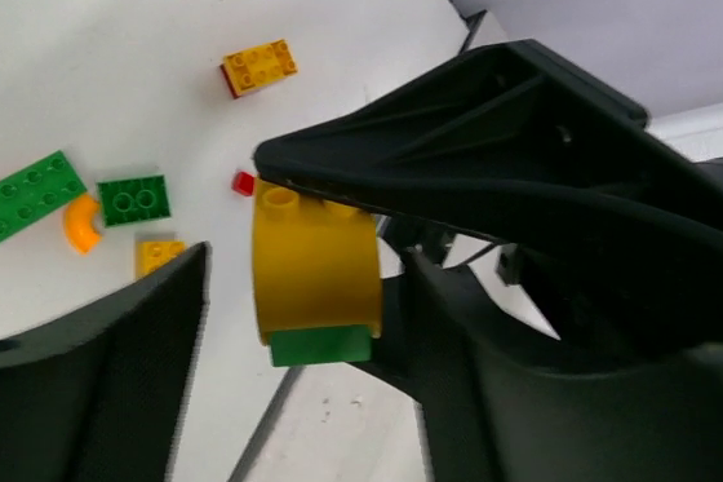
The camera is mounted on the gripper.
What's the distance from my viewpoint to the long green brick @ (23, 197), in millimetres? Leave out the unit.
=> 305
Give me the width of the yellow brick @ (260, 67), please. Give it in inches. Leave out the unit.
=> 1.3
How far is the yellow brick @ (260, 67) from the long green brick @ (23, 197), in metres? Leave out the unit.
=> 0.199
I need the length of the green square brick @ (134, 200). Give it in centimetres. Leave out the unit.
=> 4.5
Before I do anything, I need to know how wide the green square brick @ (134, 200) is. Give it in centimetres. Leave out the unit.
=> 3.1
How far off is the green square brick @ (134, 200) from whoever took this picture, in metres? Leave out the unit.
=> 0.355
